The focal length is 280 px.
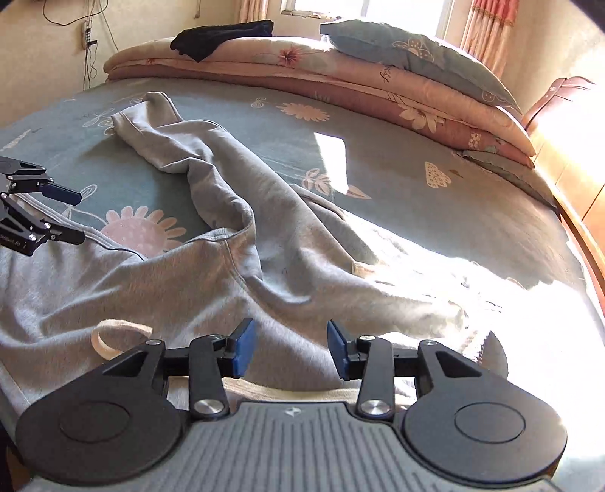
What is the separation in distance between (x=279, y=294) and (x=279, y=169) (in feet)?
0.88

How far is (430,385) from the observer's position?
0.217 ft

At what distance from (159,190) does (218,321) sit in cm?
25.4

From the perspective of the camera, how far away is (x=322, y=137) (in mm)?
591

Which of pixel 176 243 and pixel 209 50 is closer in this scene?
pixel 176 243

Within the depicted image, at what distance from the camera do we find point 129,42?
4.416ft

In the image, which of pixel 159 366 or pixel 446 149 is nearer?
pixel 159 366

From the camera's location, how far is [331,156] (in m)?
0.52

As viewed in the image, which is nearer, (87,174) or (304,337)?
(304,337)

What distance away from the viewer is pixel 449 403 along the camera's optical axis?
5.4 cm

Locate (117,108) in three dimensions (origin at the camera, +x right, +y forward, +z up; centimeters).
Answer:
(-52.6, 63.9, 45.7)

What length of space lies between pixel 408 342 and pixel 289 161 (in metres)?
0.37

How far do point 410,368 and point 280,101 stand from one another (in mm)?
856

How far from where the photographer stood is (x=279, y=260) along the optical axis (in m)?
0.28

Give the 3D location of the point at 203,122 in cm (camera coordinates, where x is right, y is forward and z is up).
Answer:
(-18.1, 51.2, 28.3)

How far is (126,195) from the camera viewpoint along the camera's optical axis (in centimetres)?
36.3

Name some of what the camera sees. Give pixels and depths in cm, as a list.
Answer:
- cream drawstring (99, 340): 19.6 cm

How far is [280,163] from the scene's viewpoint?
472mm
